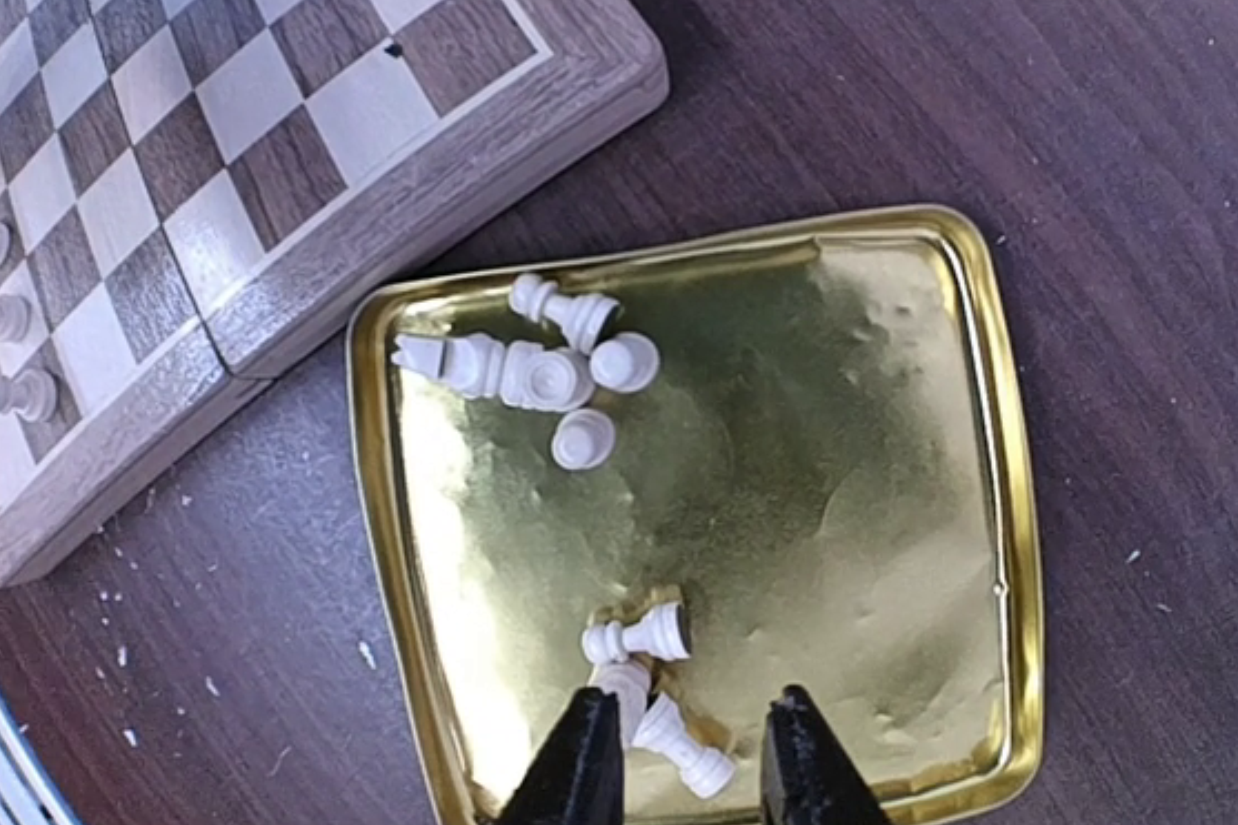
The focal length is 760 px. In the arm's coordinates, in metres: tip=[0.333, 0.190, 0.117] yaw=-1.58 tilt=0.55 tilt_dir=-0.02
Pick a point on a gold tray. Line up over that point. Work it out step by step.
Gold tray: at (814, 474)
Going straight down, the gripper lands at: (689, 571)
Gap right in the picture ~ 0.034 m
Gap up in the picture ~ 0.025 m
Picture right, in the arm's axes = (cos(yaw), sin(yaw)) = (cos(-1.58), sin(-1.58)) = (-0.009, -1.000)
Picture up, in the arm's axes = (-sin(yaw), cos(yaw)) = (1.000, -0.009)
Move = gap right * picture right + gap up * picture up = 0.034 * (-0.009, -1.000) + 0.025 * (1.000, -0.009) = (0.025, -0.034) m
Target = tip + move = (0.333, 0.190) + (0.025, -0.034) = (0.358, 0.156) m
Length of the move = sqrt(0.025**2 + (-0.034)**2) = 0.042 m
Already lined up (within 0.02 m)? 0.042 >= 0.02, so no
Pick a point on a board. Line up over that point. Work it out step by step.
Board: at (281, 30)
Going straight down, the gripper lands at: (689, 571)
Gap right in the picture ~ -0.114 m
Gap up in the picture ~ 0.150 m
Picture right, in the arm's axes = (cos(yaw), sin(yaw)) = (cos(-1.58), sin(-1.58)) = (-0.009, -1.000)
Picture up, in the arm's axes = (-sin(yaw), cos(yaw)) = (1.000, -0.009)
Move = gap right * picture right + gap up * picture up = -0.114 * (-0.009, -1.000) + 0.150 * (1.000, -0.009) = (0.151, 0.113) m
Target = tip + move = (0.333, 0.190) + (0.151, 0.113) = (0.484, 0.303) m
Length of the move = sqrt(0.151**2 + 0.113**2) = 0.189 m
Already lined up (within 0.02 m)? 0.189 >= 0.02, so no
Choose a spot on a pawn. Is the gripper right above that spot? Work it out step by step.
Pawn: at (705, 770)
Going straight down, the gripper lands at: (689, 571)
Gap right in the picture ~ 0.004 m
Gap up in the picture ~ -0.055 m
Picture right, in the arm's axes = (cos(yaw), sin(yaw)) = (cos(-1.58), sin(-1.58)) = (-0.009, -1.000)
Picture up, in the arm's axes = (-sin(yaw), cos(yaw)) = (1.000, -0.009)
Move = gap right * picture right + gap up * picture up = 0.004 * (-0.009, -1.000) + (-0.055) * (1.000, -0.009) = (-0.055, -0.004) m
Target = tip + move = (0.333, 0.190) + (-0.055, -0.004) = (0.278, 0.186) m
Length of the move = sqrt((-0.055)**2 + (-0.004)**2) = 0.055 m
Lined up (within 0.02 m)? 0.055 >= 0.02, so no
